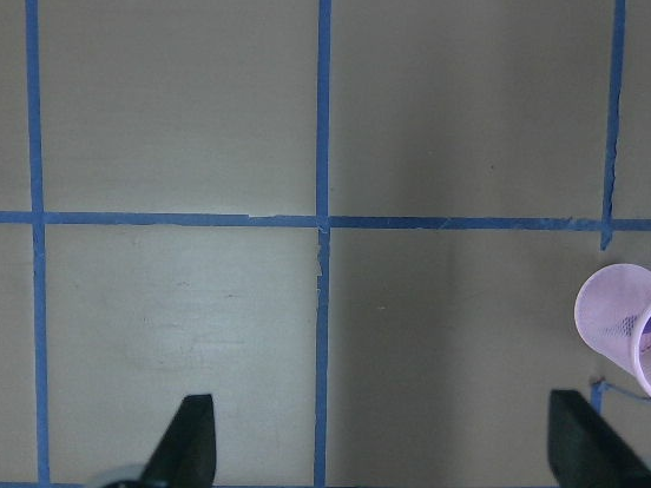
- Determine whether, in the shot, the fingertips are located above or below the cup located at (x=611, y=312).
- Below.
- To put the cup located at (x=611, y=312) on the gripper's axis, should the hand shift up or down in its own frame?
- Down.
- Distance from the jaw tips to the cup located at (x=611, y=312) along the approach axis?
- 25.0 cm.
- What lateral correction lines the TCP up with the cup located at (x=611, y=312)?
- Right 19.4 cm.
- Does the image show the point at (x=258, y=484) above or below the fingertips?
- Below.
